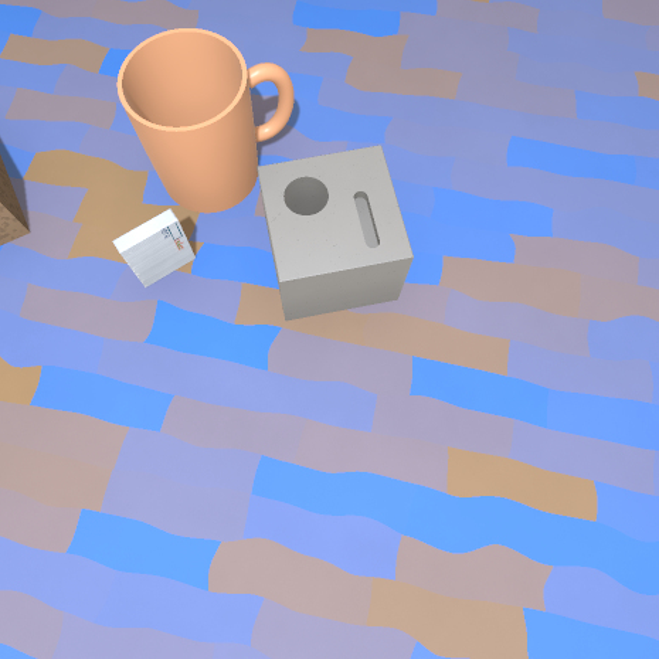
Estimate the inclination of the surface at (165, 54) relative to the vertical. Around 1°.
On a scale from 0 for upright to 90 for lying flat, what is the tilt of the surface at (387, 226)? Around 90°.
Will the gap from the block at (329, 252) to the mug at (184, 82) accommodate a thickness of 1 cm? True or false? True.
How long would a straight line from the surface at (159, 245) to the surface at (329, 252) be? Around 10 cm.
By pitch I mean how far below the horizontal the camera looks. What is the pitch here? Around 71°.
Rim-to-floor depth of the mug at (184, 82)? Around 8 cm.
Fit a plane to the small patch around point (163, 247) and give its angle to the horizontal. Around 90°.
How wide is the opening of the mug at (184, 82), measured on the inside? Around 7 cm.
